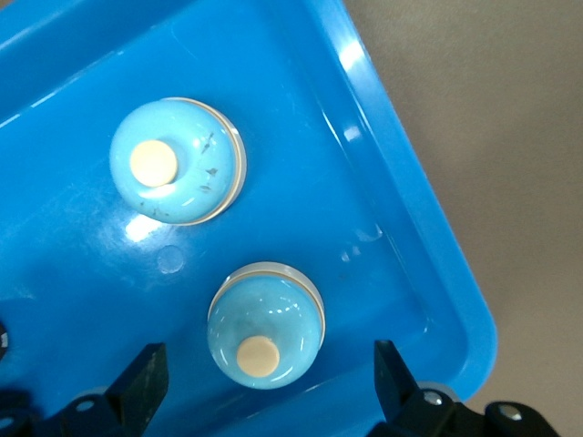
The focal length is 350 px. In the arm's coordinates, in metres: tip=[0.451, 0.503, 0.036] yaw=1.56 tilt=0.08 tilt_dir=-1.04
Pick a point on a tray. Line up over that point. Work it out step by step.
Tray: at (102, 281)
Spot straight below the gripper: (270, 348)
Error right in the picture ≈ -0.101 m
Error up in the picture ≈ 0.019 m
Picture right, in the arm's axes = (cos(yaw), sin(yaw)) = (cos(1.56), sin(1.56)) = (0.011, 1.000)
Picture up, in the arm's axes = (-sin(yaw), cos(yaw)) = (-1.000, 0.011)
Move = error right × picture right + error up × picture up = -0.101 × (0.011, 1.000) + 0.019 × (-1.000, 0.011) = (-0.020, -0.101) m
Goal = tip + move = (0.451, 0.503) + (-0.020, -0.101) = (0.431, 0.402) m
Length of the move = √((-0.020)² + (-0.101)²) = 0.103 m
Lined up to begin with (within 0.02 m)? 0.103 ≥ 0.02, so no
